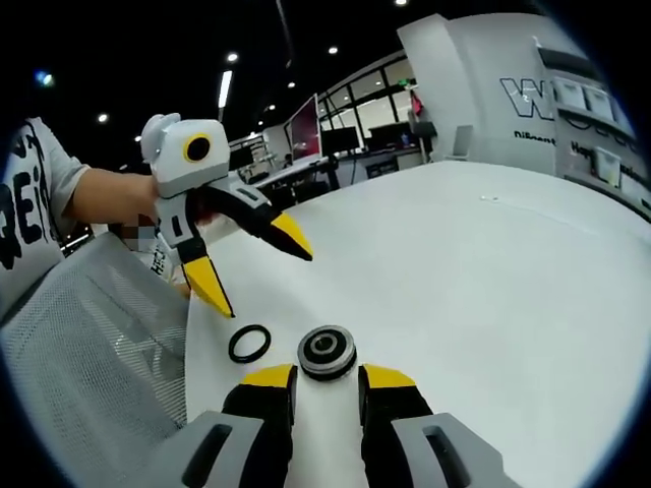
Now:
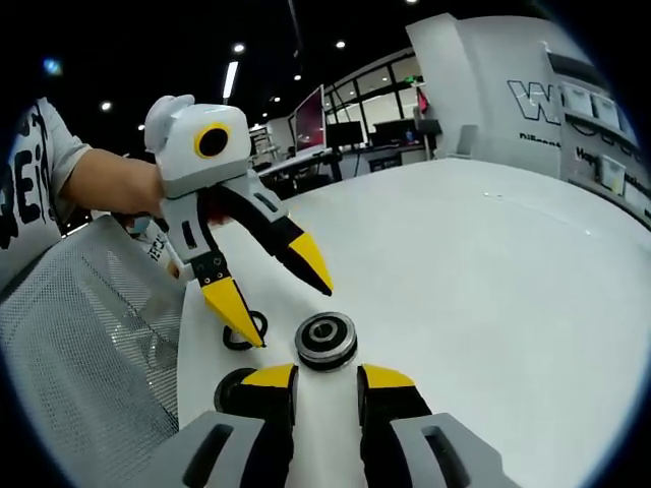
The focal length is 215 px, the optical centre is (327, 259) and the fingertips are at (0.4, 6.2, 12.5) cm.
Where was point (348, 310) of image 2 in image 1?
[346, 320]
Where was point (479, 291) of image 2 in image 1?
[475, 296]
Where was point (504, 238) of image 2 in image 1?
[500, 242]
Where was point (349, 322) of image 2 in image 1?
[348, 335]
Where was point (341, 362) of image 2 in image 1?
[342, 373]
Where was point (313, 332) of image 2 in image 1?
[314, 346]
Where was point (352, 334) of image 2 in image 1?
[351, 346]
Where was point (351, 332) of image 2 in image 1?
[350, 344]
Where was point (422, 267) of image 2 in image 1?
[419, 275]
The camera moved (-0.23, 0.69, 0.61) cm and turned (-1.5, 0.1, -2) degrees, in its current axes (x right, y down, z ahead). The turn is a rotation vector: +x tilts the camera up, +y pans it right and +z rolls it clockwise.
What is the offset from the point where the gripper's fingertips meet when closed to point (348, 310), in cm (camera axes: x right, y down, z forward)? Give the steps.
Match in image 1: (346, 320)
Lens distortion: small
With the camera's turn undone = (346, 320) rotated by (1.5, -0.1, 2) degrees = (343, 315)
Parallax in x = 343 - 348 = -5 px, too small to triangulate
Estimated depth ≈ 18.0 cm
Right of the camera = (x - centre x) * depth / focal length = (348 - 327) * 18.0 / 215 = 1.8 cm
Down from the camera = (y - centre y) * depth / focal length = (310 - 259) * 18.0 / 215 = 4.3 cm
Offset = (right, down, depth) - fingertips = (1.8, 4.3, 18.0) - (0.4, 6.2, 12.5) = (1.4, -1.9, 5.5) cm
Is that point where the fingertips would close? no
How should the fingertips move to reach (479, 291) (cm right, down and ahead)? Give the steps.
Match in image 1: (475, 296)
Lens distortion: too large to triangulate
Estimated depth ≈ 15.6 cm
Right of the camera ≈ 13.5 cm
Down from the camera ≈ 2.8 cm
Offset = (right, down, depth) - fingertips = (13.5, 2.8, 15.6) - (0.4, 6.2, 12.5) = (13.1, -3.4, 3.1) cm
Is that point where the fingertips would close? no
